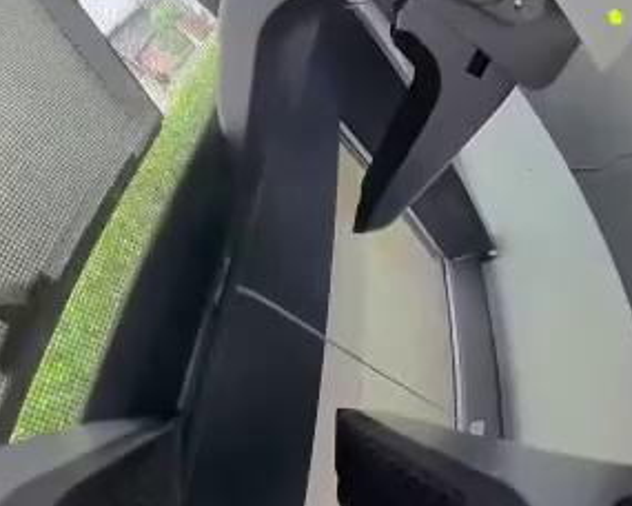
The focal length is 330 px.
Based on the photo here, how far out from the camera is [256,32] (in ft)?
0.37

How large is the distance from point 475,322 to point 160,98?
755mm

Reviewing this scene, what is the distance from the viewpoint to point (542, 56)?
0.322 ft

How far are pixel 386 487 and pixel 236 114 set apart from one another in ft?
0.46

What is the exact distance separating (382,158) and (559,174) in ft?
3.21

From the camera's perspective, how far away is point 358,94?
50.1 cm

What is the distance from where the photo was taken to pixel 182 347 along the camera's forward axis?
99 millimetres

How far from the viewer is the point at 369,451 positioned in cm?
7.3

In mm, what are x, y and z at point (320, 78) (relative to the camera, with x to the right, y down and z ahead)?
(8, -176, 319)

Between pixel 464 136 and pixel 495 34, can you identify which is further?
pixel 464 136

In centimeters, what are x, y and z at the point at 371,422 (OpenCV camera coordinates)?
(1.5, 4.2, 8.0)

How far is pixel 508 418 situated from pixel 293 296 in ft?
2.12

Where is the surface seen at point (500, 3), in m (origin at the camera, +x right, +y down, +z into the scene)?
(0.060, -0.077, 0.086)

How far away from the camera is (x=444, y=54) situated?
0.354 feet

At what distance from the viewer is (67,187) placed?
0.36 m

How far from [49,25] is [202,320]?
54.8cm

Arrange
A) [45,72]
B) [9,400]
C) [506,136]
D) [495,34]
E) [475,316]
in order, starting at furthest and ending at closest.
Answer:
[506,136] → [475,316] → [45,72] → [9,400] → [495,34]

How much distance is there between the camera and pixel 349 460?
8.3 centimetres

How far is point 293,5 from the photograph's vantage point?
0.11m

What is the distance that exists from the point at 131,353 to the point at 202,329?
2.5cm

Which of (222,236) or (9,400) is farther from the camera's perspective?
(9,400)

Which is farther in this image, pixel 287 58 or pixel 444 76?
pixel 287 58

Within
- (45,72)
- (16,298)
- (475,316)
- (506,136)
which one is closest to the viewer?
(16,298)
